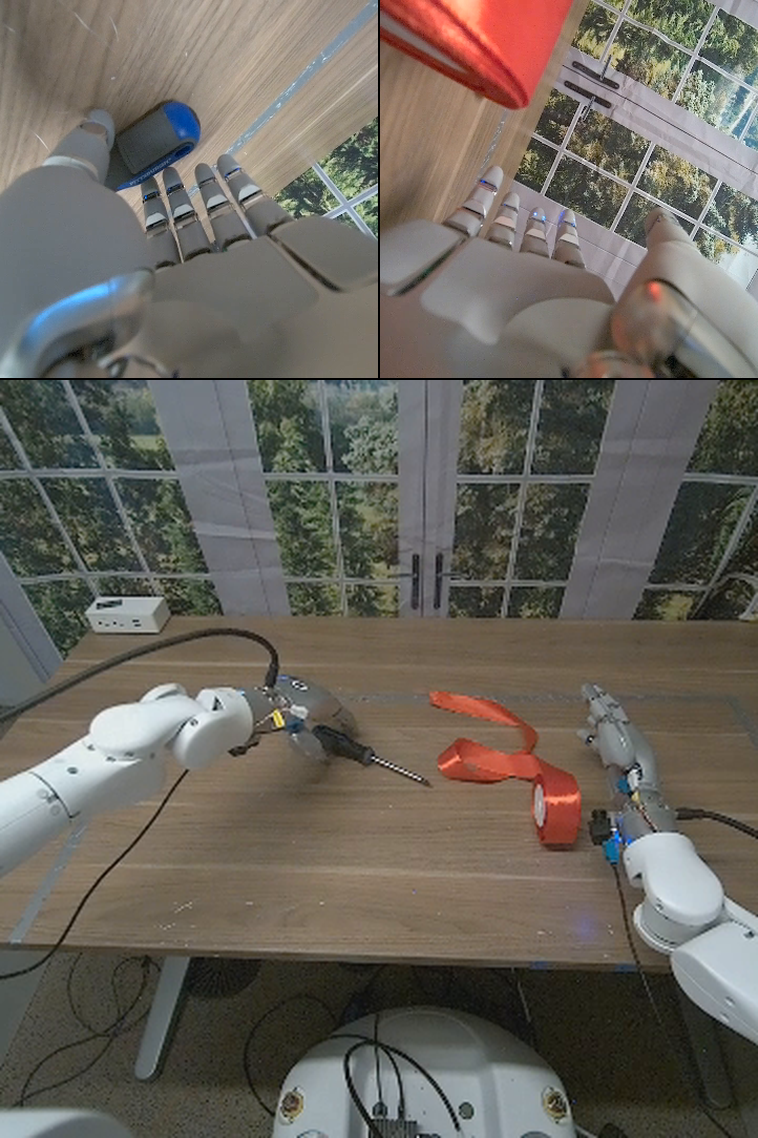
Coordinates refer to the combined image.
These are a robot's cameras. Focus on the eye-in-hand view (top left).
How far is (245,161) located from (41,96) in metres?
0.235

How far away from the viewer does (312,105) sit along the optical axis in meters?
0.268

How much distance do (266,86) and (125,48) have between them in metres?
0.127

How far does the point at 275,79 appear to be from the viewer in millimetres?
201

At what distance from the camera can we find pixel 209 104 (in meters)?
0.184

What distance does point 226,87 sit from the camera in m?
0.178

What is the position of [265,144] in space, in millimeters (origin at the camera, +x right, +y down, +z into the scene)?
(88, -48, 288)

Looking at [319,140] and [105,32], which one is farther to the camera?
[319,140]

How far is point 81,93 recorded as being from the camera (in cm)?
12.5

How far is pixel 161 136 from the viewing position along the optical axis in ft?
0.480

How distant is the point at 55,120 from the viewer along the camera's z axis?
12.9cm

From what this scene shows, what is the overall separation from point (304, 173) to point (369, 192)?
100 mm

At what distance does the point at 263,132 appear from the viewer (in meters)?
0.263

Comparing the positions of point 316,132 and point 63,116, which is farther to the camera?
point 316,132

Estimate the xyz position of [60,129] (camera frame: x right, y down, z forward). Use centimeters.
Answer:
(-7.8, -3.3, 13.5)

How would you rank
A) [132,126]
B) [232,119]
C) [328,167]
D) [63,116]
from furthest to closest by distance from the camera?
[328,167] > [232,119] > [132,126] > [63,116]

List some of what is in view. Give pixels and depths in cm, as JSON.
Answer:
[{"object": "blue-capped handle", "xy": [155, 139], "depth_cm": 14.6}]

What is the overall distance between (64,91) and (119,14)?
45 mm
